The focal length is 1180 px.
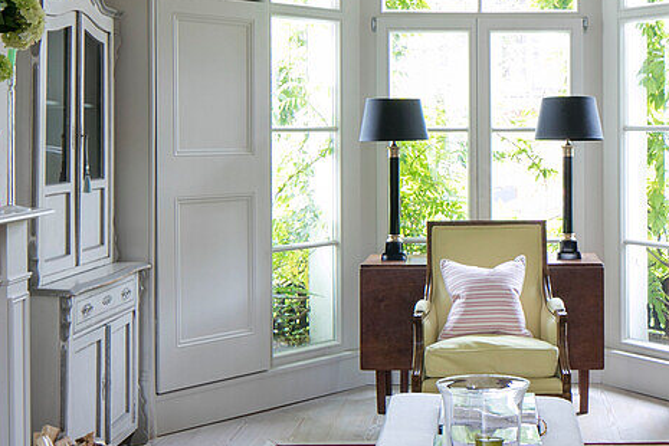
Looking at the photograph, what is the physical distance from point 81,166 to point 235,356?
1355 millimetres

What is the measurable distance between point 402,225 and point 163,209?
158cm

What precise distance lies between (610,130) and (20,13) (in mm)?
3960

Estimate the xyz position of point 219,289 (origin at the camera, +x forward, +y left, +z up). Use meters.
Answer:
(5.92, 0.56, -0.33)

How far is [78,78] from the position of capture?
5073mm

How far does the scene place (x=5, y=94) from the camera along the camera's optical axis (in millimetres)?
4073

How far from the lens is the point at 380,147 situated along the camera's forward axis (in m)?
6.69

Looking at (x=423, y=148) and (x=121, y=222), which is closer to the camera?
(x=121, y=222)

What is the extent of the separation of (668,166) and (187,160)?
2485 mm

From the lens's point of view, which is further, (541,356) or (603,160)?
(603,160)

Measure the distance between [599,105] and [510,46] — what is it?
1.97 ft

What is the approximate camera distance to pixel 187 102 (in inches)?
227

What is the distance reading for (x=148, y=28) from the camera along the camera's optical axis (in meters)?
5.57

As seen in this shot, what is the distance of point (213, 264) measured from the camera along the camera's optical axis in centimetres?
588

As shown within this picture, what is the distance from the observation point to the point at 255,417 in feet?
19.6

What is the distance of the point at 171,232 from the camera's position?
5701mm

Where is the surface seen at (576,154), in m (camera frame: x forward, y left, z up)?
(6.57, -1.36, 0.39)

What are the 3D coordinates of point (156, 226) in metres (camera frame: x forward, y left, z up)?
(5.63, 0.81, -0.02)

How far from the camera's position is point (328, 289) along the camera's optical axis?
6579 mm

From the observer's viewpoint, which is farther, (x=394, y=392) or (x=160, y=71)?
(x=394, y=392)

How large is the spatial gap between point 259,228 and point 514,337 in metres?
1.48
